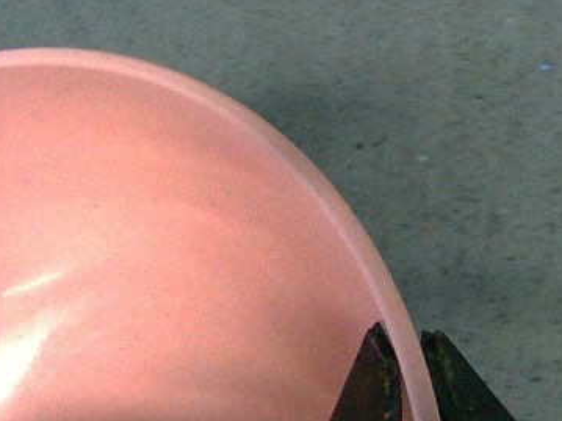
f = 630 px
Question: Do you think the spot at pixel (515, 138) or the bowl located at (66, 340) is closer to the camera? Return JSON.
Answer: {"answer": "bowl located at (66, 340)"}

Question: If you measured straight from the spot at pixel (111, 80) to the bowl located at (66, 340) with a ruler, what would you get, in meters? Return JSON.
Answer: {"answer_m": 0.072}

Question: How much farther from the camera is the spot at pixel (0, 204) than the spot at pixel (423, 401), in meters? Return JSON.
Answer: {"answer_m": 0.059}

